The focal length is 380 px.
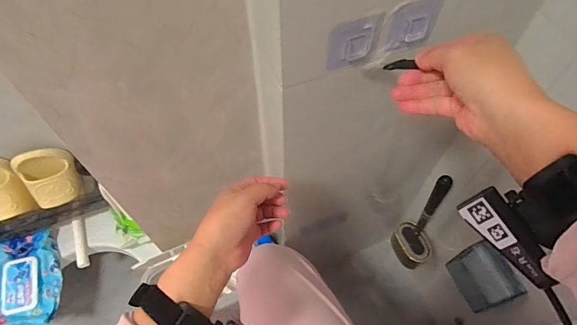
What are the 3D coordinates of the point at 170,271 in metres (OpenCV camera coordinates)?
(-0.103, 0.095, 0.327)

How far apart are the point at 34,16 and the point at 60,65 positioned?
0.055 m

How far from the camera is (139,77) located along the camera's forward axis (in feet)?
1.343

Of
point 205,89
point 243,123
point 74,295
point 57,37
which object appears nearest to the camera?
point 57,37

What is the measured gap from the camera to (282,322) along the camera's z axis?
0.492 m

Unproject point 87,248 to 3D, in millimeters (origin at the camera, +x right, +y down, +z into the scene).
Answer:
(-484, 208, 898)

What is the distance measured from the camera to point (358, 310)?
1057mm

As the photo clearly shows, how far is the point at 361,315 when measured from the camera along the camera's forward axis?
1.059m

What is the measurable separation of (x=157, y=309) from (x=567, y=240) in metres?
0.290

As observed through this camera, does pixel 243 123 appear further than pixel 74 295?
No

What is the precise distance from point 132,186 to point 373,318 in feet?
2.535

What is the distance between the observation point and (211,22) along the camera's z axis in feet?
1.274

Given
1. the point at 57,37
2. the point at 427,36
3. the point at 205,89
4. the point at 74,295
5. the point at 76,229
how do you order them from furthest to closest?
1. the point at 74,295
2. the point at 76,229
3. the point at 205,89
4. the point at 427,36
5. the point at 57,37

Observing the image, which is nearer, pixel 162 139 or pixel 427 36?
pixel 427 36

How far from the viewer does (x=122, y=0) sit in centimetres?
33.3

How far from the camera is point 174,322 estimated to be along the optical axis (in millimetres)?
308

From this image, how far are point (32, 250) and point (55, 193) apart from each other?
0.611 feet

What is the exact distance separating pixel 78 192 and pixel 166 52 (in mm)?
598

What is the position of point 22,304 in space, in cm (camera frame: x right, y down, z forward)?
(-58.7, 31.2, 81.9)

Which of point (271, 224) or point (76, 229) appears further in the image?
point (76, 229)

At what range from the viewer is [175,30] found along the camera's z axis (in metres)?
0.380

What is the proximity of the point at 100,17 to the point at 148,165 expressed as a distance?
247mm

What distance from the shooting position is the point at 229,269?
1.131 feet
